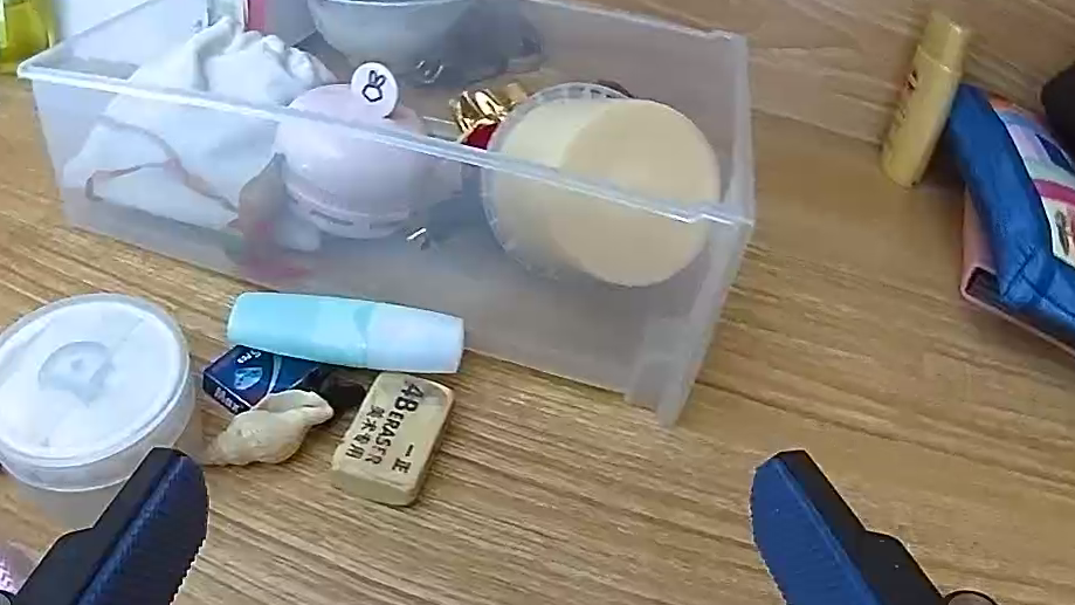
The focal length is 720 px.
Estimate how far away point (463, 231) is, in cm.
20.4
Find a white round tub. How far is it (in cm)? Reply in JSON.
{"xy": [84, 391], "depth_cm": 16.9}
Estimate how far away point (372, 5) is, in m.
0.336
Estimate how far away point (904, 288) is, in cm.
28.6
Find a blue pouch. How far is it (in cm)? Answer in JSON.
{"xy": [1061, 239], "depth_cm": 22.3}
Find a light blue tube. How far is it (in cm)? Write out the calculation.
Pixel: (348, 335)
Edge pixels: (228, 315), (464, 349)
Apparent size = √((464 − 228)² + (349 − 315)²) = 238 px
Physical size ≈ 7.3 cm
Distance = focal length × physical size ÷ apparent size = 720 × 7.3 ÷ 238 = 22.1 cm
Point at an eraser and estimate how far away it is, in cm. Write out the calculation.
Pixel: (394, 438)
Edge pixels: (352, 419), (433, 453)
Apparent size = √((433 − 352)² + (453 − 419)²) = 88 px
Physical size ≈ 2.5 cm
Distance = focal length × physical size ÷ apparent size = 720 × 2.5 ÷ 88 = 20.5 cm
